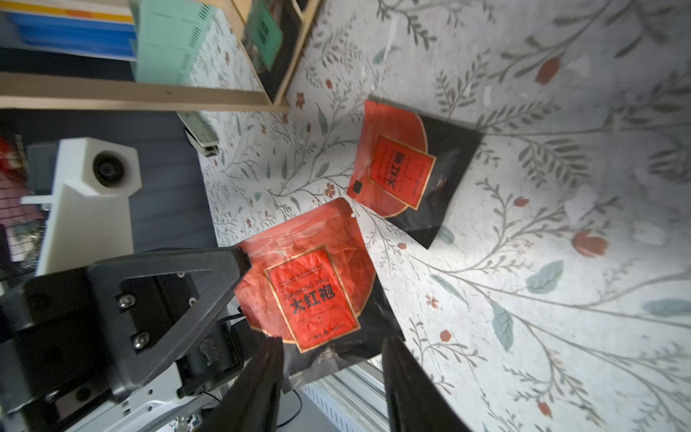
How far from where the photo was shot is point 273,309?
0.130 m

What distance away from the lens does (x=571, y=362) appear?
134 mm

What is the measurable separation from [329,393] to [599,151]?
0.382 metres

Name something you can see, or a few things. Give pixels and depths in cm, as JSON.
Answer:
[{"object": "orange-red tea bag", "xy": [310, 284], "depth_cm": 12.5}]

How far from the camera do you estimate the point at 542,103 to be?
0.402 feet

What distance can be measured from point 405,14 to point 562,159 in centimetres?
12.8

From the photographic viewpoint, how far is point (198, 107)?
0.220 metres

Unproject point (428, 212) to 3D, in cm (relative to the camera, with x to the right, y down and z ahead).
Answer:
(6.9, 0.1, 17.8)

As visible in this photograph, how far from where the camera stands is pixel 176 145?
608mm

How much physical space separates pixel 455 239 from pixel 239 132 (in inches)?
14.44

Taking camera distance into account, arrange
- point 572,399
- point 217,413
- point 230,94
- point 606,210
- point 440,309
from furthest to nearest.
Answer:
point 230,94
point 440,309
point 572,399
point 606,210
point 217,413

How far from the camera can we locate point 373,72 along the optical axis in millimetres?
192

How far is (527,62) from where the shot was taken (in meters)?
0.124

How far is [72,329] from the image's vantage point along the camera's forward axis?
12.7cm

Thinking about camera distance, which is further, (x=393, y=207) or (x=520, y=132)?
(x=393, y=207)

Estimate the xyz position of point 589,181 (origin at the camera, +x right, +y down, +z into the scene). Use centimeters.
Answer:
(12.2, -1.4, 11.6)

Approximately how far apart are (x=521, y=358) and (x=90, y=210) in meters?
0.281

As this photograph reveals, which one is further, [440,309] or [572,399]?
[440,309]
